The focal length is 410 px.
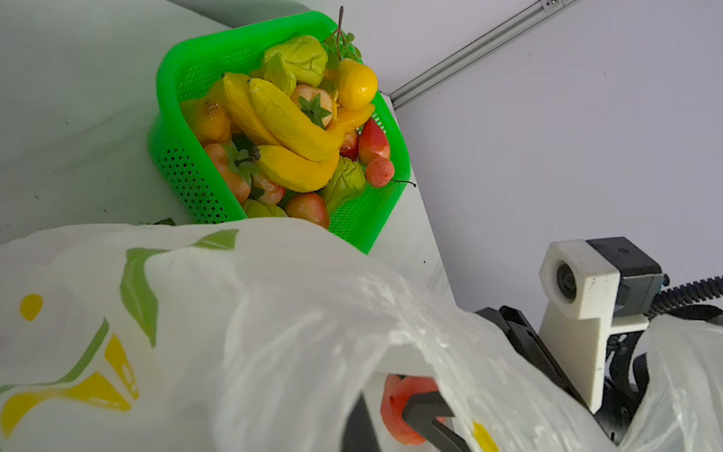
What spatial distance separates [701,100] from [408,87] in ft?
1.705

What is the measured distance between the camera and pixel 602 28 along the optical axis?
0.739m

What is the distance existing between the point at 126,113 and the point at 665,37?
82.5cm

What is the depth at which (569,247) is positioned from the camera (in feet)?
0.772

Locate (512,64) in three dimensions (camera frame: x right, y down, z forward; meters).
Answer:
(0.305, -0.310, 0.827)

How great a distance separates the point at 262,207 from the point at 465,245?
594 millimetres

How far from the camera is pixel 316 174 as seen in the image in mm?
477

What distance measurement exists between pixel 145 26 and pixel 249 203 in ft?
0.764

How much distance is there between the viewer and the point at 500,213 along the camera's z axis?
33.79 inches

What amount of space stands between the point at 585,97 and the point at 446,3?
1.000 feet

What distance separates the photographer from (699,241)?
69.3 centimetres

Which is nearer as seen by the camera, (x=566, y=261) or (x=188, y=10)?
(x=566, y=261)

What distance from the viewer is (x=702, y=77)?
0.672 meters

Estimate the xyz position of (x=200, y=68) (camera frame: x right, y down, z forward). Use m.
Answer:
(-0.152, -0.138, 0.367)

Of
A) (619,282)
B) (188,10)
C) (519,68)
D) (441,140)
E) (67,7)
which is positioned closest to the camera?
(619,282)

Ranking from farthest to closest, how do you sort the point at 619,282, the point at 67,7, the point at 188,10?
the point at 188,10 → the point at 67,7 → the point at 619,282

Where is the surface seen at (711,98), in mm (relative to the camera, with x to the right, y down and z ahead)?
(555, -193, 668)

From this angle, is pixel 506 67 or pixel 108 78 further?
pixel 506 67

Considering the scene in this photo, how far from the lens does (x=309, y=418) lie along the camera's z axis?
90 millimetres

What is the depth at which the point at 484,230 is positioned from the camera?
2.880ft

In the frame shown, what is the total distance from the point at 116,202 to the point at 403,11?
0.539 metres

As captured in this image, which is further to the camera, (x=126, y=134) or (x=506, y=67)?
(x=506, y=67)

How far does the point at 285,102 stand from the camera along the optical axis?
0.395m
